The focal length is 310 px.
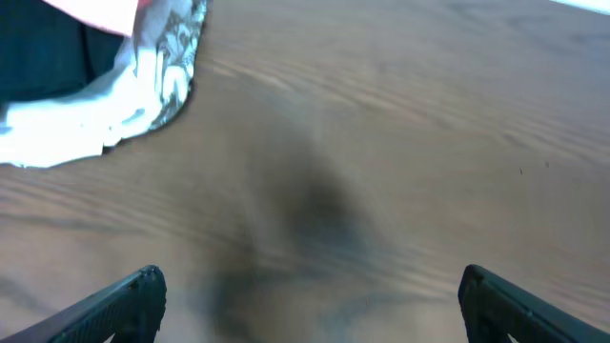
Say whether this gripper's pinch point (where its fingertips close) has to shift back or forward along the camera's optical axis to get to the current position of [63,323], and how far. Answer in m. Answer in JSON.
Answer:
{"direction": "back", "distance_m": 0.035}

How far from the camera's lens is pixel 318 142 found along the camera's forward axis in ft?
0.993

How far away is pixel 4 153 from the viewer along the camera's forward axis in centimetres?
23.5

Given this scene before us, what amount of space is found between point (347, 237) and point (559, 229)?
0.694 ft

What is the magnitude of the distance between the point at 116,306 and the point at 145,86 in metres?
0.212

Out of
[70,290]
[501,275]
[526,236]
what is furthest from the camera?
[526,236]

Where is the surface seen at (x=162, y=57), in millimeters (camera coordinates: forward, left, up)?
(262, 123, 98)

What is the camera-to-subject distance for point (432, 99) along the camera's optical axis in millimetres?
355

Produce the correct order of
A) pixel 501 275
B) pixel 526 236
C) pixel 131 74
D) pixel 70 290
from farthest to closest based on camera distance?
pixel 526 236
pixel 501 275
pixel 131 74
pixel 70 290

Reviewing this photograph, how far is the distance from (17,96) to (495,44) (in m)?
0.518

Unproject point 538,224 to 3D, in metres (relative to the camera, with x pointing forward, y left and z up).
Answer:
(0.293, -0.220, -0.050)

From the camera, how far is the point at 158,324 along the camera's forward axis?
0.305 ft

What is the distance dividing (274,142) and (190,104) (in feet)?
0.305

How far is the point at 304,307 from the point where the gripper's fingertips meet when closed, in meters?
0.148

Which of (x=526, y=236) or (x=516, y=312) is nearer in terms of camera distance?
(x=516, y=312)

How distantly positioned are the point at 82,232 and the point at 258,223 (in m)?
0.132

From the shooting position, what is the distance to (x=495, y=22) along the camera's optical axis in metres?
0.457

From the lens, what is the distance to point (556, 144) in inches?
13.75

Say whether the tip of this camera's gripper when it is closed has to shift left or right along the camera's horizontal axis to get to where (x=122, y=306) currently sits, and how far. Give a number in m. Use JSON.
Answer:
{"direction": "left", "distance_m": 0.044}

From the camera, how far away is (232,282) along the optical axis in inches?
9.01

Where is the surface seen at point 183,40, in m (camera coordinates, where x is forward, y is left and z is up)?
(0.307, 0.124, 0.132)

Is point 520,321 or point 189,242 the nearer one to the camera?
point 520,321

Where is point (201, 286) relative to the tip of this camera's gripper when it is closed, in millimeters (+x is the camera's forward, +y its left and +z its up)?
(130, 76, -50)

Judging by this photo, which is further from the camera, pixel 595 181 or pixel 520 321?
pixel 595 181

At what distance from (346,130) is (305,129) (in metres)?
0.042

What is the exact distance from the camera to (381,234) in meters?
0.265

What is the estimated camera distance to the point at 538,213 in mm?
298
